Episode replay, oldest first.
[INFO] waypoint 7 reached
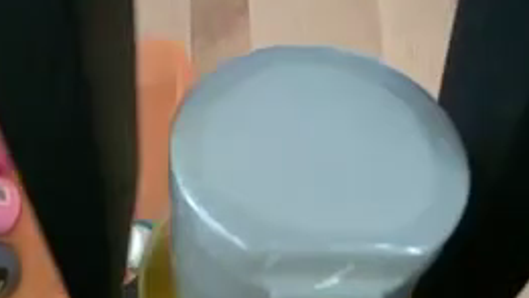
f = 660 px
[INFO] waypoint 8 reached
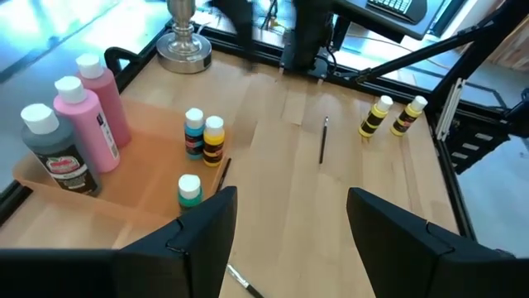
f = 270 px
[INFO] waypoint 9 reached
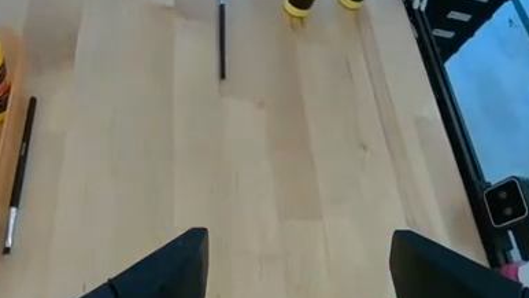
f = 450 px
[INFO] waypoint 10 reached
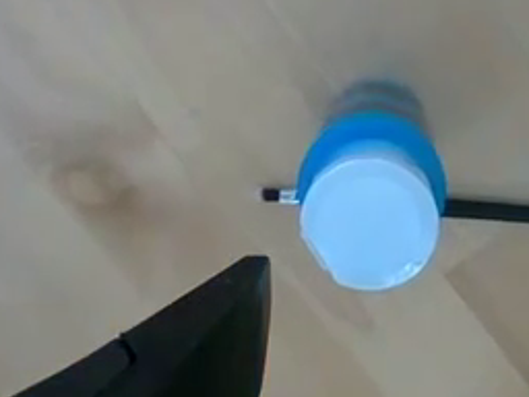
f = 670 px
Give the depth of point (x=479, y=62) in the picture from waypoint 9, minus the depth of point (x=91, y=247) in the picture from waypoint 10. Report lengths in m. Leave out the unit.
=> 1.903
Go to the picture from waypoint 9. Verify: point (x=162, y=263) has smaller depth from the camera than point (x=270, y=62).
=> yes
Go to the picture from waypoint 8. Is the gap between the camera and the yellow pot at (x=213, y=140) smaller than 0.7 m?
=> yes
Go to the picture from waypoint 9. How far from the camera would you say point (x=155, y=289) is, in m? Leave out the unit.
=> 0.071
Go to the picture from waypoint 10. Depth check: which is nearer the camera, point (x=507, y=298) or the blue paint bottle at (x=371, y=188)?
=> blue paint bottle at (x=371, y=188)
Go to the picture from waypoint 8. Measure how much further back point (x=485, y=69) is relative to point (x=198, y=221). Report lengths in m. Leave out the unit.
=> 2.831
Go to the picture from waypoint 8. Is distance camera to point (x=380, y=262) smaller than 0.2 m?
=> yes
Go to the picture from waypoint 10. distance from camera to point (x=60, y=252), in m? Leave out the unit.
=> 0.254
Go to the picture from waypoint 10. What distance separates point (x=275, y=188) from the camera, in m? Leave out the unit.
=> 0.233
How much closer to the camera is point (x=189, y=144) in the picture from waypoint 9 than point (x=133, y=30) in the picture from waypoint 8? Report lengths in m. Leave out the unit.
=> 1.705
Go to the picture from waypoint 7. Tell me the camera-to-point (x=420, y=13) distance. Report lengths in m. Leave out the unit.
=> 0.458
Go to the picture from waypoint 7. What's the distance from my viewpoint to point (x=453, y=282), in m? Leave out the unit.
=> 0.068
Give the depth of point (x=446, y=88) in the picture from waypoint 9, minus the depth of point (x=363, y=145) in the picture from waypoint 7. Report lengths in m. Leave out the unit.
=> 0.518
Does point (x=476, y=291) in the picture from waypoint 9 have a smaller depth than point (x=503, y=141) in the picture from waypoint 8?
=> yes
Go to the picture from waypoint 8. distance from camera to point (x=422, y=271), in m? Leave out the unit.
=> 0.062
